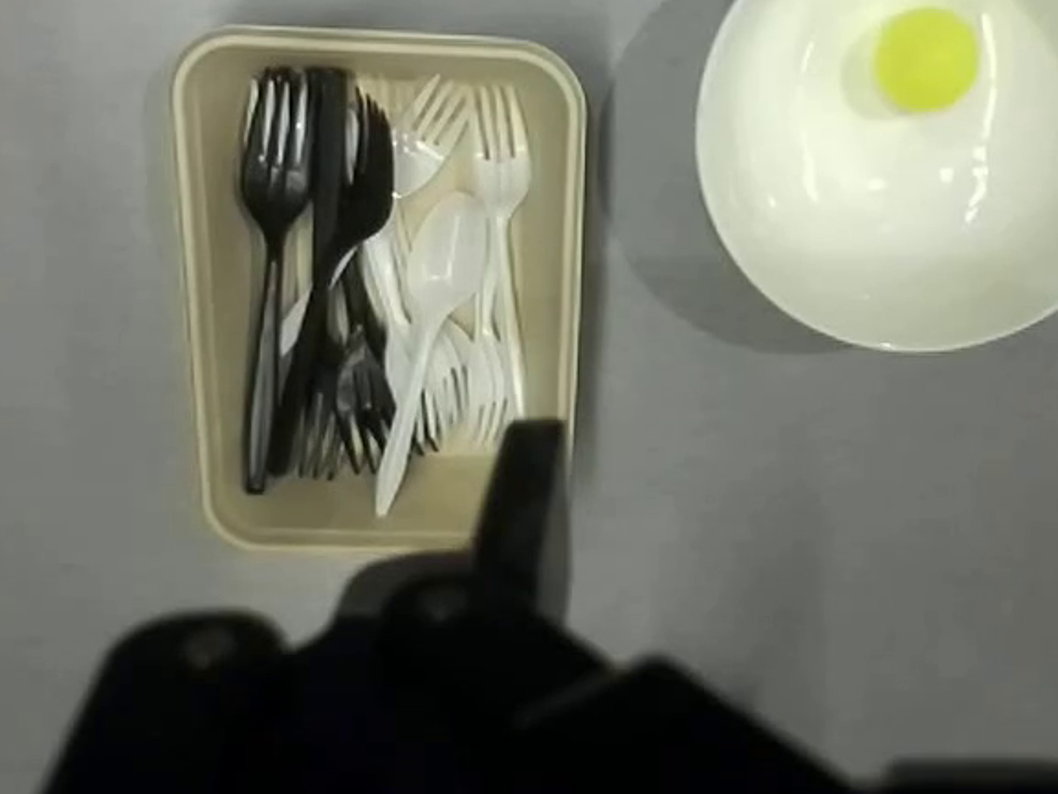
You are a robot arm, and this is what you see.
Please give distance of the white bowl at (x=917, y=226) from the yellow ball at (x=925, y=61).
Around 3.0 in, point to point.
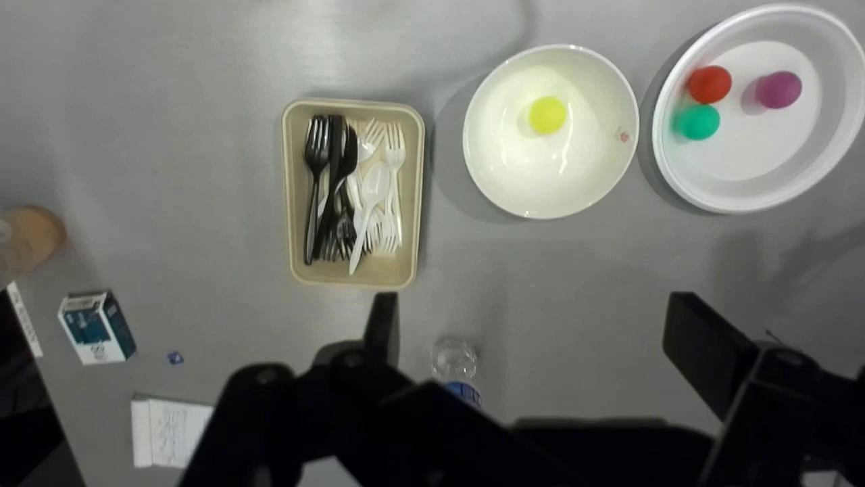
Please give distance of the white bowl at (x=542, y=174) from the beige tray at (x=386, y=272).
Around 8.9 in, point to point.
